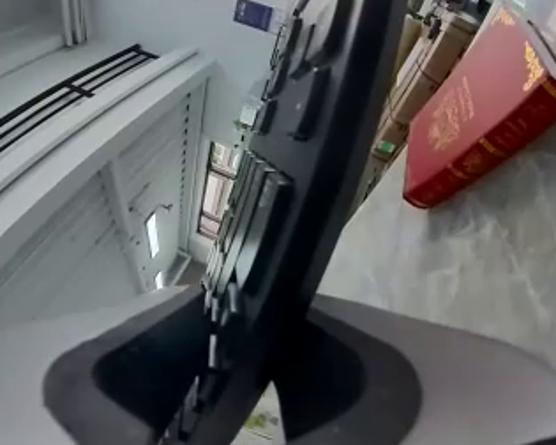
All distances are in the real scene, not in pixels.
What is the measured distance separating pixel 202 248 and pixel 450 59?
216.95 inches

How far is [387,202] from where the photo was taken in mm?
589

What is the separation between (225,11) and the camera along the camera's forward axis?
2.421 metres

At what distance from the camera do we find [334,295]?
685mm

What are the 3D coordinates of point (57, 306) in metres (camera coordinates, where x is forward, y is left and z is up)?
(2.606, 2.556, -1.155)

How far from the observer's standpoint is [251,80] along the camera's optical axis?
9.871 ft

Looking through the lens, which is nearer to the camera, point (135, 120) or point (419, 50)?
point (419, 50)

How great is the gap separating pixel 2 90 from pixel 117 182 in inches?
77.52

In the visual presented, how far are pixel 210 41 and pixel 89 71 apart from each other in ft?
5.381

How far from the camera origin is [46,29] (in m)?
2.387

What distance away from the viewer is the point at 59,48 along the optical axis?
2549mm

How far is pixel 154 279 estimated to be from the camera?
517.9 cm

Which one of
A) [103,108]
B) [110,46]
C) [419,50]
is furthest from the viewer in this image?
[110,46]

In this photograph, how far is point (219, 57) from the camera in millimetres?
2874

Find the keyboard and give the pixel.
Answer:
[320,99]

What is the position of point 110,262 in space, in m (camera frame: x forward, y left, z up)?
(3.442, 2.356, -0.666)

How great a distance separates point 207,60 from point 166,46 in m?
0.718

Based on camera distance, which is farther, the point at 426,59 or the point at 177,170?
the point at 177,170
